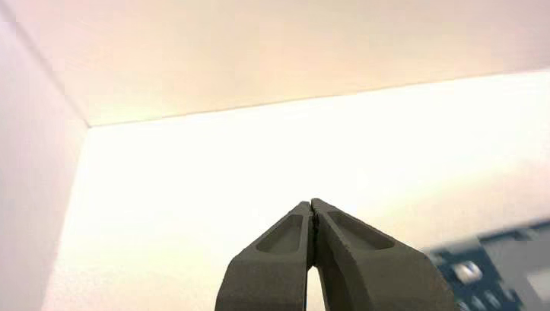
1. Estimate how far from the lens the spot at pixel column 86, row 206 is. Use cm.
Approx. 48.1 centimeters
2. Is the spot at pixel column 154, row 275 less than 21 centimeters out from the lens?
No
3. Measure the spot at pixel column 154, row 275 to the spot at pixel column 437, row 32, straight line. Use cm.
Approx. 54.0 centimeters
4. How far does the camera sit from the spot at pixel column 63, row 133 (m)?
Approx. 0.502 meters
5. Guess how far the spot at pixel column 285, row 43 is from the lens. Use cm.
Approx. 48.7 centimeters
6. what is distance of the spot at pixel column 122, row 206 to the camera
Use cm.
Approx. 47.8 centimeters
